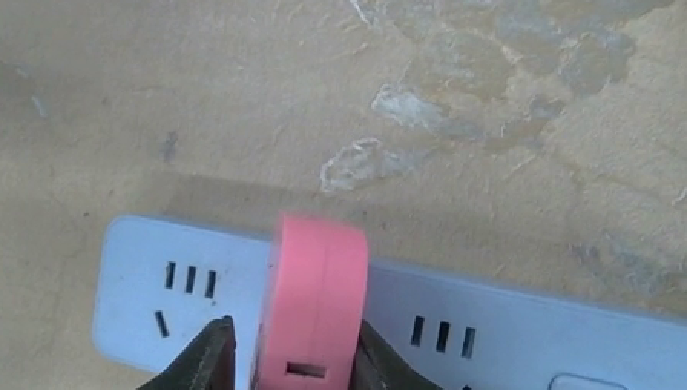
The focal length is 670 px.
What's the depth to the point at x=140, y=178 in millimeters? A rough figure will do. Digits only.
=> 216
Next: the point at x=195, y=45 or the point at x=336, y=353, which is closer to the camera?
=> point at x=336, y=353
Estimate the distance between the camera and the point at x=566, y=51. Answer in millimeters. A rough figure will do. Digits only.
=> 187
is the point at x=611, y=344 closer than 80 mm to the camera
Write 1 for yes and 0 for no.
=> 0
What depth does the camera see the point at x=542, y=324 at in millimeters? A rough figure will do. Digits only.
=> 163
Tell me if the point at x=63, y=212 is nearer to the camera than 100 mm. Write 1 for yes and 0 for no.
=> 0
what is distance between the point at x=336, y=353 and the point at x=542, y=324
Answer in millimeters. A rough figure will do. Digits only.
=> 67
